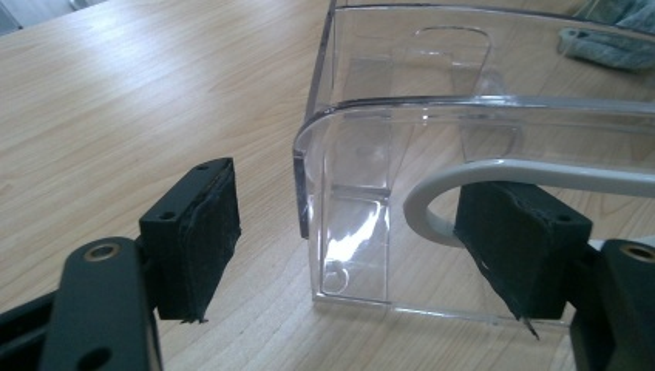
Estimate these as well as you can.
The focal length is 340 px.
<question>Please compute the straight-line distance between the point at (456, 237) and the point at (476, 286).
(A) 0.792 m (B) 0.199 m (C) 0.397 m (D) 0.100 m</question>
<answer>(D) 0.100 m</answer>
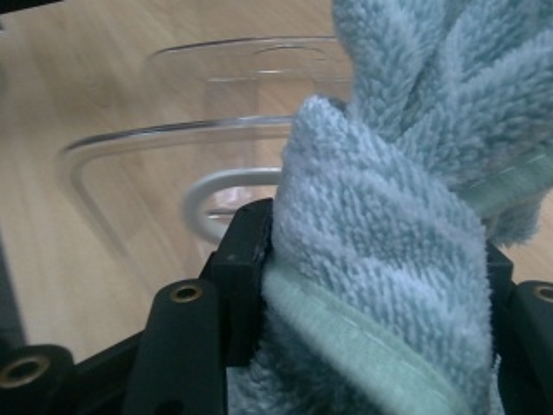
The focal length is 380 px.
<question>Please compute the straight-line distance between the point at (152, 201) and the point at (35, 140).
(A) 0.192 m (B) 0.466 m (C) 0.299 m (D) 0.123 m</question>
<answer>(D) 0.123 m</answer>
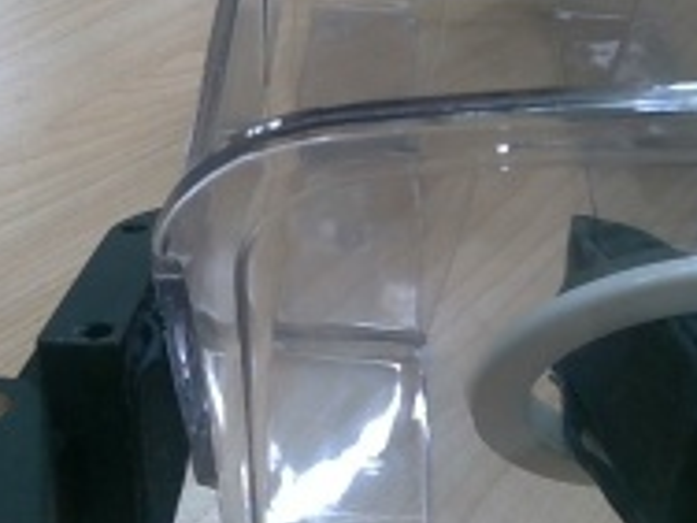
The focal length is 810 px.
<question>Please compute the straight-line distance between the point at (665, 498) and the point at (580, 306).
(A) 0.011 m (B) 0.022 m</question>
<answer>(B) 0.022 m</answer>
